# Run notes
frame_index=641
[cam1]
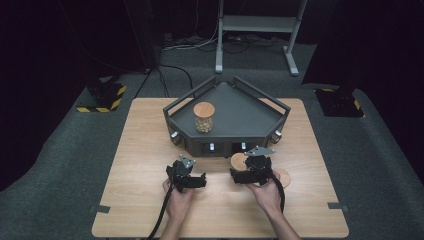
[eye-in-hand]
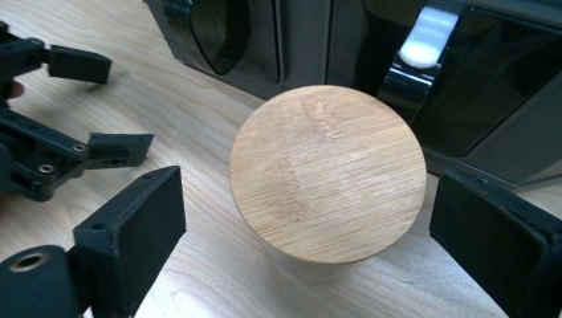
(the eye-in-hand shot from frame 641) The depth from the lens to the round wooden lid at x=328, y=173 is 10 centimeters.
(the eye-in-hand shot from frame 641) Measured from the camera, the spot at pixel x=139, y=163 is 20 centimeters away.
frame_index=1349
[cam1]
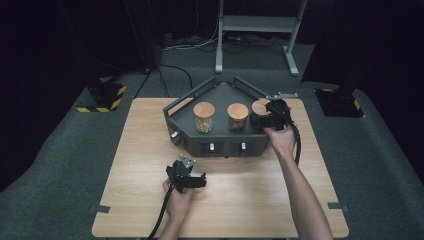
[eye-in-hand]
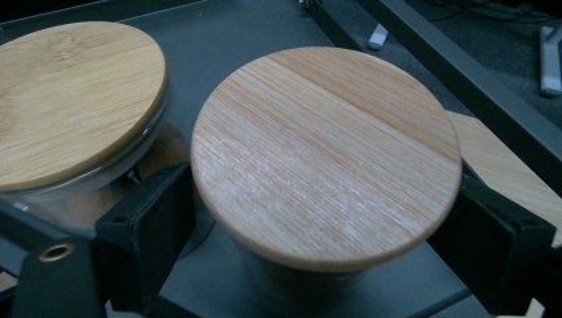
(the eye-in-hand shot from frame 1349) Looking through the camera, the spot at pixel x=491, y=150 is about 31 centimeters away.
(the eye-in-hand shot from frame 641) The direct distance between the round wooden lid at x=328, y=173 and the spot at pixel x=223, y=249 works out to 10 centimeters.
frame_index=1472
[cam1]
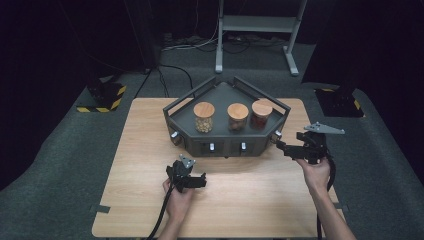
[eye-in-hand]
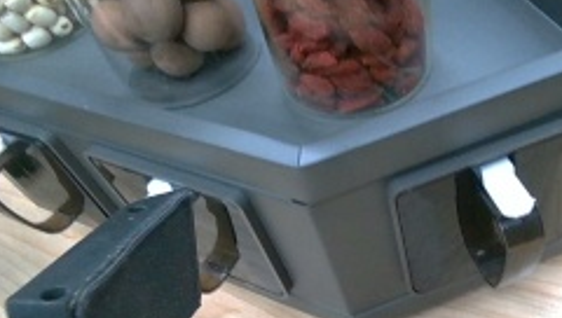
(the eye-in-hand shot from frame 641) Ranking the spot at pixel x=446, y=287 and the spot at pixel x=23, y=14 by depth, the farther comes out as the spot at pixel x=23, y=14.
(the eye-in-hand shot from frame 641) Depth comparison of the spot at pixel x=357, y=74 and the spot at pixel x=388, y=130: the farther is the spot at pixel x=357, y=74.
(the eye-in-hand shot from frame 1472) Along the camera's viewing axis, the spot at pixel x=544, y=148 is 17 centimeters out.
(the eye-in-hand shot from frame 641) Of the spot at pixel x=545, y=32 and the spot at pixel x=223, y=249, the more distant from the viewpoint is the spot at pixel x=223, y=249.
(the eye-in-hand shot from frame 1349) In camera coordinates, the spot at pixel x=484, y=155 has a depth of 30 centimeters.
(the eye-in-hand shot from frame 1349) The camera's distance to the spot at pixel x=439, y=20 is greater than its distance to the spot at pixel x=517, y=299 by 155 centimeters.
